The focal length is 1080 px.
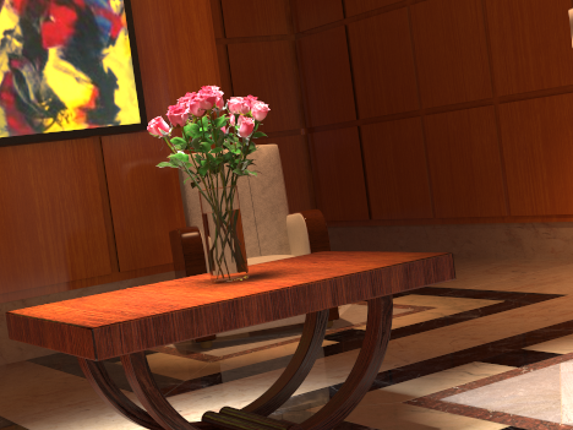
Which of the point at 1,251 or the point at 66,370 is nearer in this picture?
the point at 66,370

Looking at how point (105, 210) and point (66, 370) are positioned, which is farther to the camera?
point (105, 210)

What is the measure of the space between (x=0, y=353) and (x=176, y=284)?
2.60 metres

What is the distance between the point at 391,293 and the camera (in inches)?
125

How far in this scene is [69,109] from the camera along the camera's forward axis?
19.1 ft

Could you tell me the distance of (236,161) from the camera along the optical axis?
3296 mm

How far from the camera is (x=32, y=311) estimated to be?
322cm

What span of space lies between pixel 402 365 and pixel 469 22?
3611 mm

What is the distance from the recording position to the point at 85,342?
9.02 feet

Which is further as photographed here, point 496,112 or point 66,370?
point 496,112

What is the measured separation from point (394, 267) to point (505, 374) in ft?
3.24

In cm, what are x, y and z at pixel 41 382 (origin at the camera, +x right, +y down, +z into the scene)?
(-113, 77, 505)

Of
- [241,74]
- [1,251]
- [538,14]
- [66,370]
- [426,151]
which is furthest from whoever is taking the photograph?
[241,74]

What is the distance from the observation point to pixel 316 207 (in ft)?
30.5

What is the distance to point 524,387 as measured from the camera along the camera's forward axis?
3.68 m

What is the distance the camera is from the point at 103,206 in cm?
600

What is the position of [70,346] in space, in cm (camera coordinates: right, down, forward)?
(-56, 34, 285)

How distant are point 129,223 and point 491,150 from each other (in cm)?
262

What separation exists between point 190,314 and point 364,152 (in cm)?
588

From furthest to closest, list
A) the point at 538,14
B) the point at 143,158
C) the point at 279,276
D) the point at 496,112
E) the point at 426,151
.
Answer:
1. the point at 426,151
2. the point at 496,112
3. the point at 538,14
4. the point at 143,158
5. the point at 279,276

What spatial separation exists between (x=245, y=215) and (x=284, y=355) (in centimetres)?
110

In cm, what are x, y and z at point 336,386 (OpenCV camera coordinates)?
(19, 65, 411)

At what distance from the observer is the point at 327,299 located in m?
3.05
